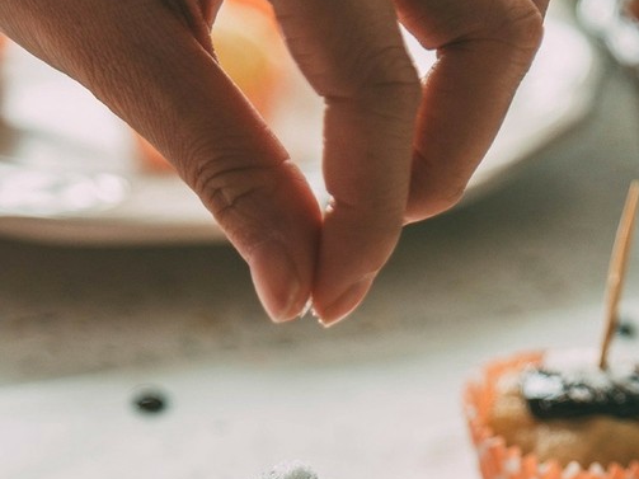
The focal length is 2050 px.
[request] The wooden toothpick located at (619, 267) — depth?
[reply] about 37.8 cm
